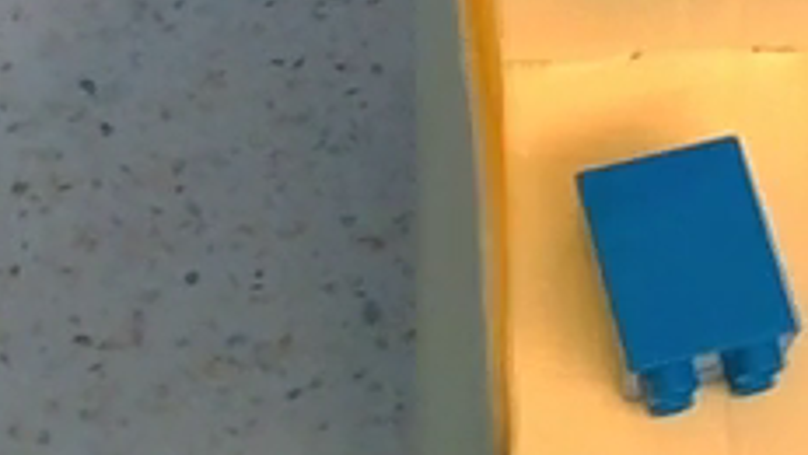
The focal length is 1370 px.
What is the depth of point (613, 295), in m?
0.246
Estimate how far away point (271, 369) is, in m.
0.278
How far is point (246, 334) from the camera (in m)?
0.281
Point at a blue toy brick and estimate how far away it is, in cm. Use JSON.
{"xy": [676, 229], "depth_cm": 25.1}
